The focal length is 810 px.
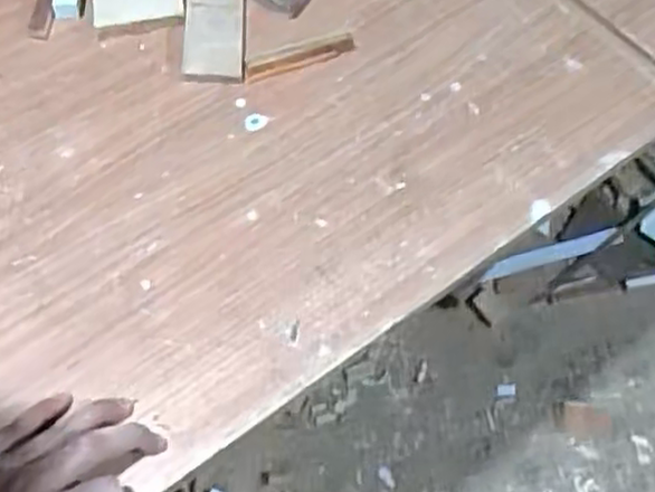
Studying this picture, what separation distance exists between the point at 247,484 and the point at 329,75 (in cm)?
75.4

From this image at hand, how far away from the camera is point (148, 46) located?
69.2 cm

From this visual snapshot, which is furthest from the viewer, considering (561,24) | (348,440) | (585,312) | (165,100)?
(585,312)

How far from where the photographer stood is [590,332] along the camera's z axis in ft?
4.64

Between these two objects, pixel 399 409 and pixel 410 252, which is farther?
pixel 399 409

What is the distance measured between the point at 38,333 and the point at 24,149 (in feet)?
0.52

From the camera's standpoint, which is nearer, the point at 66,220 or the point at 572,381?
the point at 66,220

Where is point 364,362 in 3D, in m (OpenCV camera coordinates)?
(0.058, 0.186, 1.352)

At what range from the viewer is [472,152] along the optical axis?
2.194 feet

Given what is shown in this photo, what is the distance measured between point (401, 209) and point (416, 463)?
0.75m

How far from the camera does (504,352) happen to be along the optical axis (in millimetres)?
1384

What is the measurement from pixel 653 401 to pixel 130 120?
3.431 ft

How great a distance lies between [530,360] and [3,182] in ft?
3.24

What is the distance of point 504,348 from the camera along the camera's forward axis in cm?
138.5

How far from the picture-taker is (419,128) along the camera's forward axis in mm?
674

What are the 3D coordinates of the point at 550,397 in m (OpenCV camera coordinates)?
(0.354, 0.238, 1.360)

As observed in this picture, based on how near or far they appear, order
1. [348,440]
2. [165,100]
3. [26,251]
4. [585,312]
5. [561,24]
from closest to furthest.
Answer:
[26,251], [165,100], [561,24], [348,440], [585,312]

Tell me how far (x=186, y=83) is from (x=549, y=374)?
91.1cm

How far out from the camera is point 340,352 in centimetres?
57.7

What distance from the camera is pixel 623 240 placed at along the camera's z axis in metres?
1.49

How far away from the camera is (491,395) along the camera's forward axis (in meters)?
1.35

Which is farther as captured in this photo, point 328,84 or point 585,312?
point 585,312

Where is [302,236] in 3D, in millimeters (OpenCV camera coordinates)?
(-20, -8, 619)
